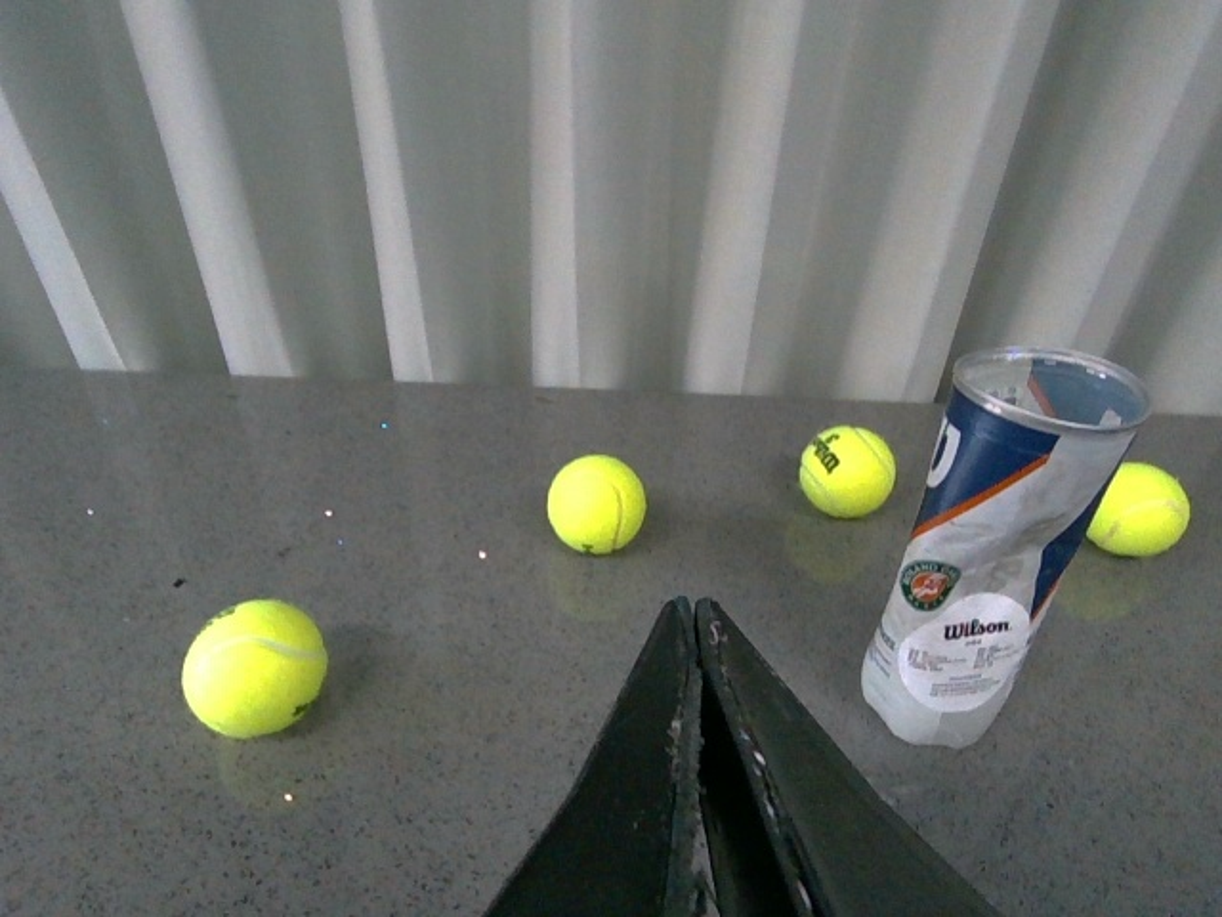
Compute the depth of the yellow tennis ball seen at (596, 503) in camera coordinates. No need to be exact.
49 cm
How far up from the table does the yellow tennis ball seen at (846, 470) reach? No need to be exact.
6 cm
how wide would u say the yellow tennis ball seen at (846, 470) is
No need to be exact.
7 cm
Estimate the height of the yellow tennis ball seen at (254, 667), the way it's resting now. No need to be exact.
6 cm
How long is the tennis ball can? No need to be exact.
21 cm
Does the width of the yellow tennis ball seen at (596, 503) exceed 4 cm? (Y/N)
Y
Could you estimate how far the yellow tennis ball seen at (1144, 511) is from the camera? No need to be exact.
52 cm
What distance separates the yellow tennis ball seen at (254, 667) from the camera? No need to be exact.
36 cm
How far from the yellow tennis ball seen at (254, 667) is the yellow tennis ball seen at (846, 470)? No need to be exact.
39 cm
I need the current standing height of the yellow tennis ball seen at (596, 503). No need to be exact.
6 cm
